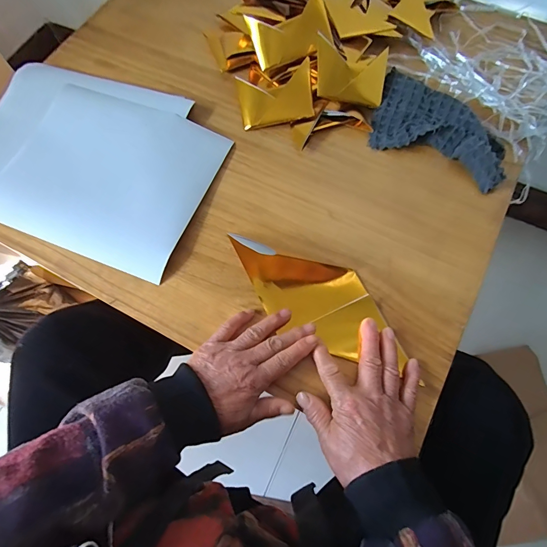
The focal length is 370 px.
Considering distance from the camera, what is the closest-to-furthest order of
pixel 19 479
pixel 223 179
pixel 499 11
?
pixel 19 479 → pixel 223 179 → pixel 499 11

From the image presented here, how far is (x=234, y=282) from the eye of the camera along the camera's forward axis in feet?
1.371

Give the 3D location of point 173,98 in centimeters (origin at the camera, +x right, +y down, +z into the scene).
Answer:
(-13.4, -23.5, 49.9)

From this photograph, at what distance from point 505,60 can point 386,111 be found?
19.8cm

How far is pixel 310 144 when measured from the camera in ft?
1.597

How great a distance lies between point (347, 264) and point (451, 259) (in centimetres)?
11.7

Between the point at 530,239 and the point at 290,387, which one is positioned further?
the point at 530,239

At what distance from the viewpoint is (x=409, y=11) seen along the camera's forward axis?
1.775 feet

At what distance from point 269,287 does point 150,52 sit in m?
0.417

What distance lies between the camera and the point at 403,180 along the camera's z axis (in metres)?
0.463

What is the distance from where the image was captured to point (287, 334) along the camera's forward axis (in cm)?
38.3

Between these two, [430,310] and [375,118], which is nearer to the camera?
[430,310]

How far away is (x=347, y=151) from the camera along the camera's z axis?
48.2 cm

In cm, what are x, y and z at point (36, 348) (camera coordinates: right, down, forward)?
(-30.8, 9.8, 48.4)

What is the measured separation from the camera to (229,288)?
0.417 meters

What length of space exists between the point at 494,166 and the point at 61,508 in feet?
1.764

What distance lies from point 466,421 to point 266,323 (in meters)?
0.263

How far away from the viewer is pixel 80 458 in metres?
0.287

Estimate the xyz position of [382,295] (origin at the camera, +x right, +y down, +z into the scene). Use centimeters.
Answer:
(11.9, 2.4, 40.9)

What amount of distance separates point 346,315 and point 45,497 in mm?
301

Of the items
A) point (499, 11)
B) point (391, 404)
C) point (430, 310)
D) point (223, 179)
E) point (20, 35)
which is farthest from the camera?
point (20, 35)

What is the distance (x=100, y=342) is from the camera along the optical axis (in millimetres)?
535

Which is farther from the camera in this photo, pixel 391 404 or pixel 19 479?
pixel 391 404
